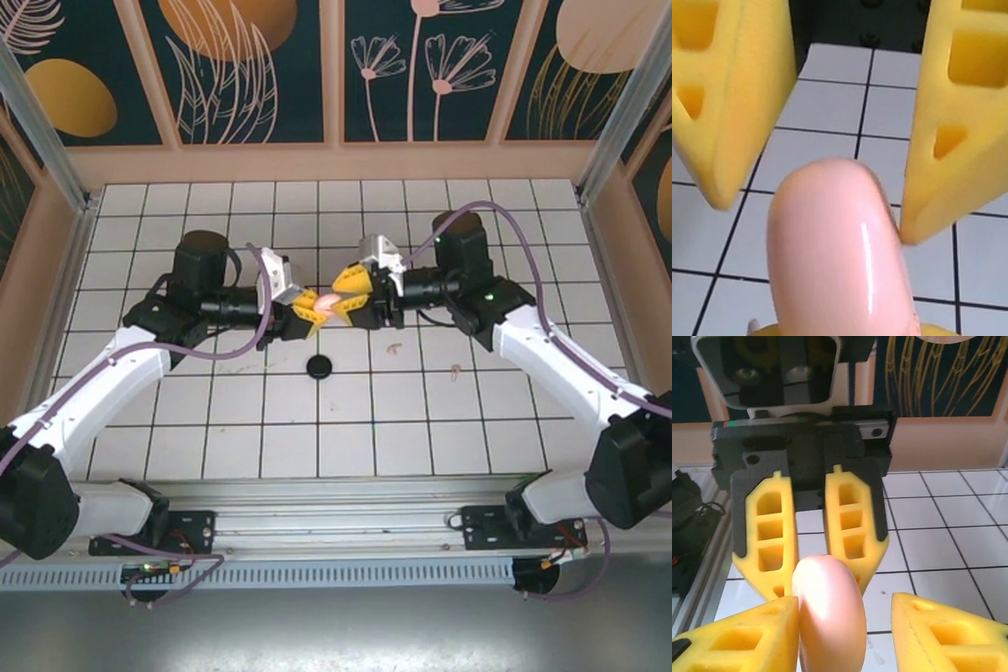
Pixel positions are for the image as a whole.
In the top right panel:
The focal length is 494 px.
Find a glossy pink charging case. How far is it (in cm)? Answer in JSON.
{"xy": [836, 284], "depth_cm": 6.6}
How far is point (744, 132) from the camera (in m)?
0.096
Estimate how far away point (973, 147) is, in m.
0.079
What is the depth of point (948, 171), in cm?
7.9
